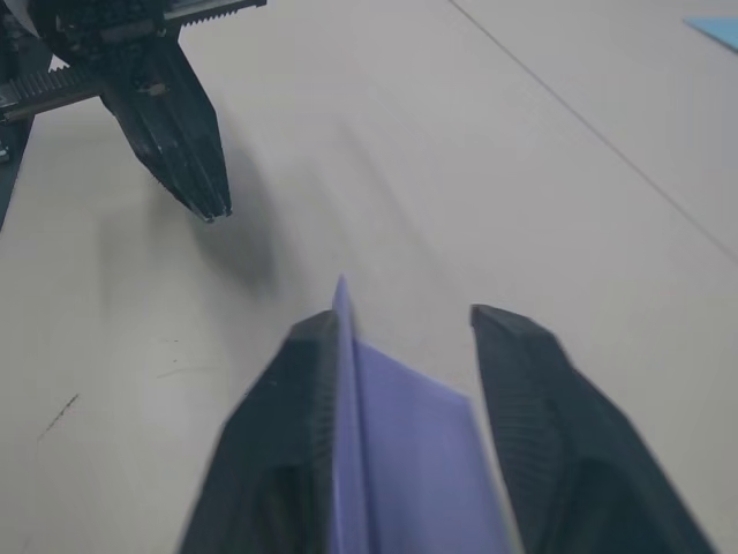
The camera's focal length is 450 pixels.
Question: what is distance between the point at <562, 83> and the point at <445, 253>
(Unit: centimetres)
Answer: ~19.5 centimetres.

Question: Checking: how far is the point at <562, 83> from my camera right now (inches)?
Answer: ~13.1 inches.

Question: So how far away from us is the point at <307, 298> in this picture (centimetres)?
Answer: ~20.9 centimetres.

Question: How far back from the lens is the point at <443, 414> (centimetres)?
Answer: ~17.1 centimetres.

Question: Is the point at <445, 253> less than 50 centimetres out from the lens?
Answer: Yes.

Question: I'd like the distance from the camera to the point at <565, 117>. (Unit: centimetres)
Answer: ~30.6 centimetres.

